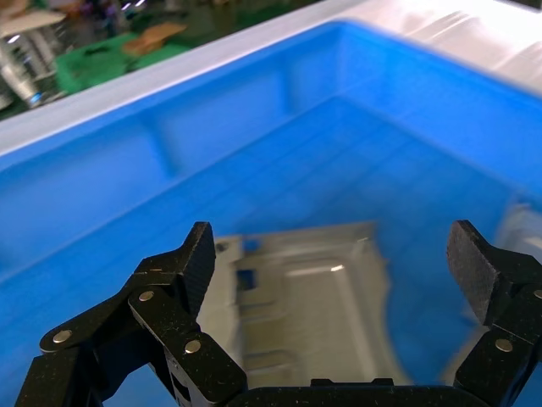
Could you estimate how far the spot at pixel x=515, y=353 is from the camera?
About 76 millimetres
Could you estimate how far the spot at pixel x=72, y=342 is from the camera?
About 94 millimetres
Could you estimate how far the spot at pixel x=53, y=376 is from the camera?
About 83 millimetres
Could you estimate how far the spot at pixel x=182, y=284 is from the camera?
About 122 millimetres
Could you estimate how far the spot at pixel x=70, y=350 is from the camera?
About 90 millimetres
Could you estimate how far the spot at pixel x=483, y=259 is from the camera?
About 121 millimetres
